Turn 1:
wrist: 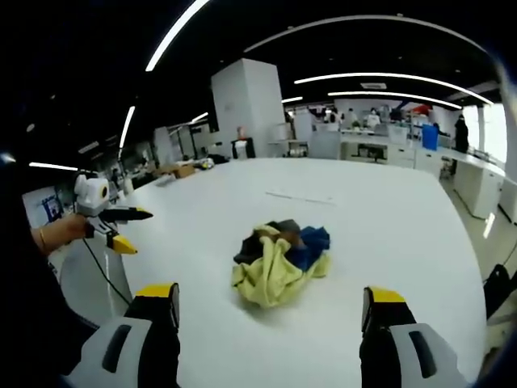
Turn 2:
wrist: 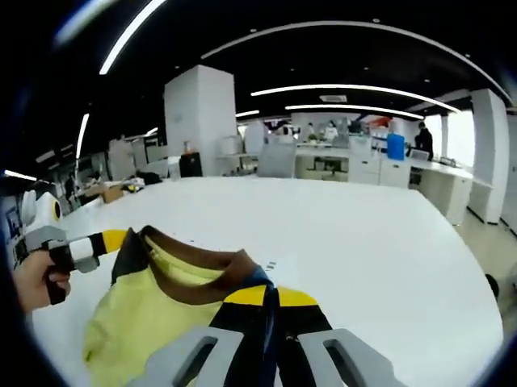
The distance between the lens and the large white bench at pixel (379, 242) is 299 millimeters.
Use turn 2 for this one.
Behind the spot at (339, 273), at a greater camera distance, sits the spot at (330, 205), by 252 millimeters.
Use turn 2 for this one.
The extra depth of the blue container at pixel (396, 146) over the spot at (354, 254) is 1309 millimeters.
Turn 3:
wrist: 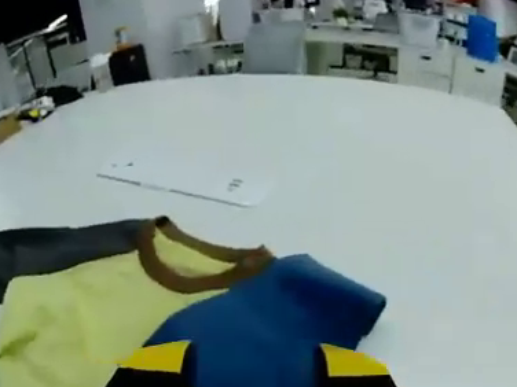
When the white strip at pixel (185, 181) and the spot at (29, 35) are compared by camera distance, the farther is the spot at (29, 35).
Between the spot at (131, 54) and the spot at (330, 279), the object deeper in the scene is the spot at (131, 54).
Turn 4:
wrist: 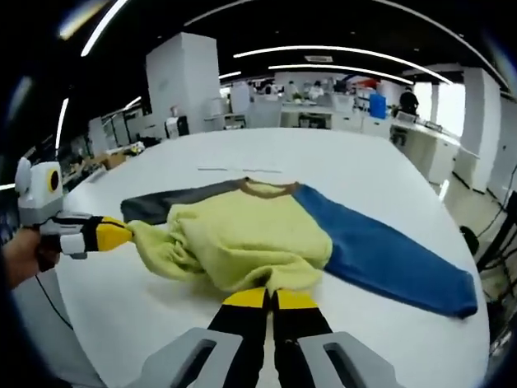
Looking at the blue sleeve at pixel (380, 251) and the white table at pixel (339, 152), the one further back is the white table.
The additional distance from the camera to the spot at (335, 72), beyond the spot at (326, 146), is 4117 millimeters.
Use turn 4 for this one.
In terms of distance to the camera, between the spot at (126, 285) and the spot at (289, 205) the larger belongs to the spot at (289, 205).
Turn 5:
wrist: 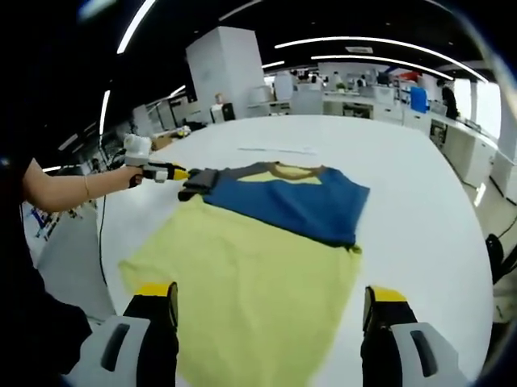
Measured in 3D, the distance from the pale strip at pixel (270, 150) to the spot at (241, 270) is 410 millimeters.
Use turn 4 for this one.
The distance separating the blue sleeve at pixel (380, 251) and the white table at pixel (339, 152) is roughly 433 millimeters.
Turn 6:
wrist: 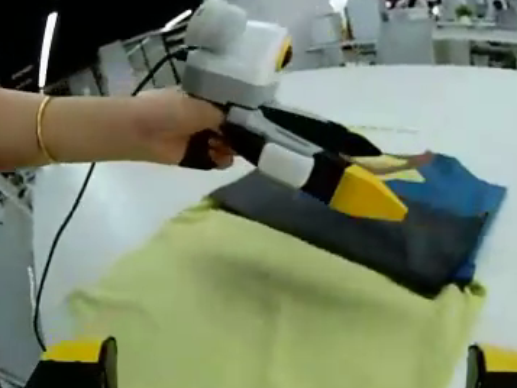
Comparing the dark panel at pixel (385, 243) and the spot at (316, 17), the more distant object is the spot at (316, 17).
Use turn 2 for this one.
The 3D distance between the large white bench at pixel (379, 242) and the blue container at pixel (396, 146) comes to 2057 millimeters.
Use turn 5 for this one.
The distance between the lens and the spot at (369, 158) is 384 millimeters.
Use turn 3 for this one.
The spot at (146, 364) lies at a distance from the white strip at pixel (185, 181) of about 315 millimeters.
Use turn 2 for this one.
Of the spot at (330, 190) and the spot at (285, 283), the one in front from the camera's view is the spot at (285, 283).
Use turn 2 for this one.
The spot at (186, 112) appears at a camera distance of 2306 millimeters.
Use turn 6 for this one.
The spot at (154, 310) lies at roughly 263 millimeters from the camera.
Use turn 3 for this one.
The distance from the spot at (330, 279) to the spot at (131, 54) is 2782 millimeters.
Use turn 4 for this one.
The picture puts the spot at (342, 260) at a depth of 193 millimeters.
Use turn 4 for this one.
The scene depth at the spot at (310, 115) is 3910 millimeters.
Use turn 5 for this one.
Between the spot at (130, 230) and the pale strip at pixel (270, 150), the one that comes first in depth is the spot at (130, 230).
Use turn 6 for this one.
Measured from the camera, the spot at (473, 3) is 3862 millimeters away.
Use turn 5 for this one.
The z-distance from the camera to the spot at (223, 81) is 2236 millimeters.
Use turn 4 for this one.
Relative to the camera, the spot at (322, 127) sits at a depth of 3939 millimeters.
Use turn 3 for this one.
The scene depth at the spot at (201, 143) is 474 millimeters.
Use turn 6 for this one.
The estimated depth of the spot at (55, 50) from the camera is 4211 millimeters.
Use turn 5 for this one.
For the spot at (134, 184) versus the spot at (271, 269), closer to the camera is the spot at (271, 269).
